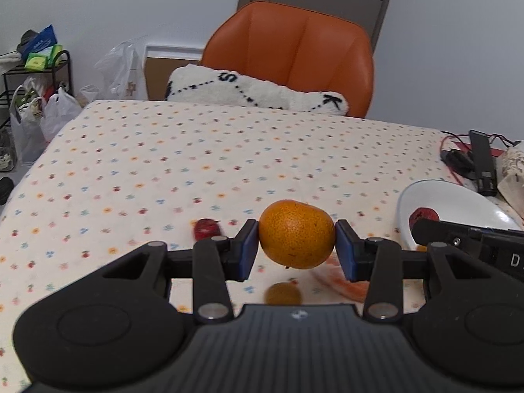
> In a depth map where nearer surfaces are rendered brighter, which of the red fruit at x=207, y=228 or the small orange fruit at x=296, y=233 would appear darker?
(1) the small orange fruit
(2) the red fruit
(2)
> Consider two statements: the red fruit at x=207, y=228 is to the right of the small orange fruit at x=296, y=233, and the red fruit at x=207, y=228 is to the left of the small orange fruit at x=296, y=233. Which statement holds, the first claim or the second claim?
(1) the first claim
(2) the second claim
(2)
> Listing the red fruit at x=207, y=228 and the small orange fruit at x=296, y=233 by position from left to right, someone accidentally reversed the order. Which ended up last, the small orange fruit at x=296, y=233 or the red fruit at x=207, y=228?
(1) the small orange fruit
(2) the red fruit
(2)
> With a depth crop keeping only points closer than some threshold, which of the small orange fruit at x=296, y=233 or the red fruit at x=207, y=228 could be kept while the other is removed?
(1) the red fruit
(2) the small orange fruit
(2)
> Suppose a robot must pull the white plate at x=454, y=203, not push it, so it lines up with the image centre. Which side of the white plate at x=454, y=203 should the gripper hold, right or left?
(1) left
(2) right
(1)
